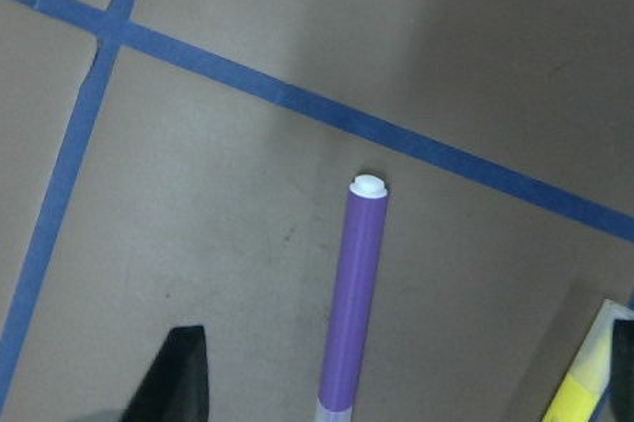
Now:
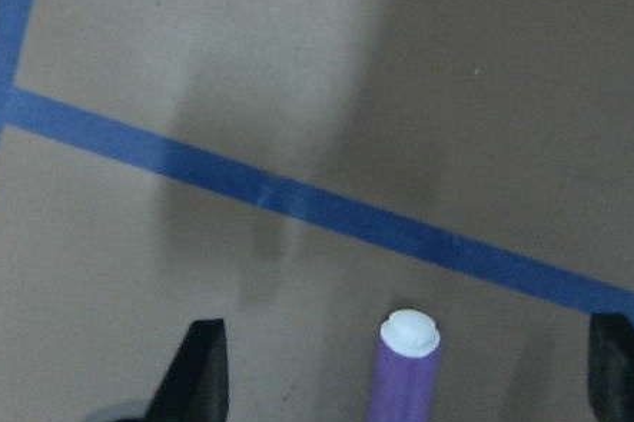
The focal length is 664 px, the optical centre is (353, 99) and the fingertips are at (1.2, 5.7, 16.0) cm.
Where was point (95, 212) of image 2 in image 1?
[172, 103]
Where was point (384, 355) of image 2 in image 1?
[352, 199]
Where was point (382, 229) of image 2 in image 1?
[353, 122]
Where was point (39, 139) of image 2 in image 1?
[141, 54]
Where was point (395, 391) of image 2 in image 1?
[358, 224]
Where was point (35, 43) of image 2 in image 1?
out of view
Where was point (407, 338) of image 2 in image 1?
[367, 190]
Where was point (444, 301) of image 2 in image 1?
[392, 170]
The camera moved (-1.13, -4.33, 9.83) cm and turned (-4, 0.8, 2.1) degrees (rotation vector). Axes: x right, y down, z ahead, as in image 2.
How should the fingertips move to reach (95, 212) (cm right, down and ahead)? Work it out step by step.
Same point in image 1: (172, 103)
Lens distortion: small
Corrected for the turn = (172, 103) rotated by (4, -0.8, -2.1) degrees = (161, 63)
Parallax in y = 63 − 212 = -149 px
Pixels from centre = 63 − 99 = -36 px
Depth = (focal length × move down − pixels from centre × move ahead) ÷ parallax = (664 × (-4.33) − (-36) × 9.83) ÷ (-149) = (-2875.12 − (-353.88)) ÷ (-149) = -2521.24 ÷ (-149) = 16.9 cm
Right of the camera = (x − centre x) × depth ÷ focal length = (95 − 353) × 16.9 ÷ 664 = -6.6 cm
Down from the camera = (y − centre y) × depth ÷ focal length = (212 − 99) × 16.9 ÷ 664 = 2.9 cm
From the fingertips = (right, down, depth) − fingertips = (-6.6, 2.9, 16.9) − (1.2, 5.7, 16.0) = (-7.8, -2.8, 0.9) cm
Between the fingers? no
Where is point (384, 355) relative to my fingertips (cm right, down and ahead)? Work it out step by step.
Same point in image 1: (352, 199)
Lens distortion: small
Corrected for the turn = (352, 199) rotated by (4, -0.8, -2.1) degrees = (346, 152)
Parallax in y = 152 − 355 = -203 px
Pixels from centre = 152 − 99 = 53 px
Depth = (focal length × move down − pixels from centre × move ahead) ÷ parallax = (664 × (-4.33) − 53 × 9.83) ÷ (-203) = (-2875.12 − 520.99) ÷ (-203) = -3396.11 ÷ (-203) = 16.7 cm
Right of the camera = (x − centre x) × depth ÷ focal length = (384 − 353) × 16.7 ÷ 664 = 0.8 cm
Down from the camera = (y − centre y) × depth ÷ focal length = (355 − 99) × 16.7 ÷ 664 = 6.4 cm
From the fingertips = (right, down, depth) − fingertips = (0.8, 6.4, 16.7) − (1.2, 5.7, 16.0) = (-0.4, 0.7, 0.7) cm
Between the fingers? maybe
